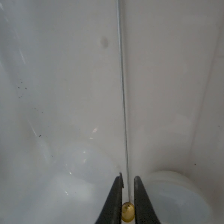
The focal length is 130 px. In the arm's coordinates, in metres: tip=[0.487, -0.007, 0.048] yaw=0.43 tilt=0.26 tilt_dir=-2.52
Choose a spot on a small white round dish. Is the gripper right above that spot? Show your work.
Small white round dish: at (173, 195)
Going straight down, the gripper lands at: (135, 150)
Offset right in the image ≈ 0.038 m
Offset up in the image ≈ -0.024 m
Image right, in the arm's axes = (cos(yaw), sin(yaw)) = (cos(0.43), sin(0.43)) = (0.909, 0.417)
Image up, in the arm's axes = (-sin(yaw), cos(yaw)) = (-0.417, 0.909)
Move = offset right × image right + offset up × image up = 0.038 × (0.909, 0.417) + (-0.024) × (-0.417, 0.909) = (0.045, -0.006) m
New position = tip + move = (0.487, -0.007) + (0.045, -0.006) = (0.532, -0.013) m
Distance to move = √(0.045² + (-0.006)²) = 0.045 m
Lined up (within 0.02 m)? 0.045 ≥ 0.02, so no
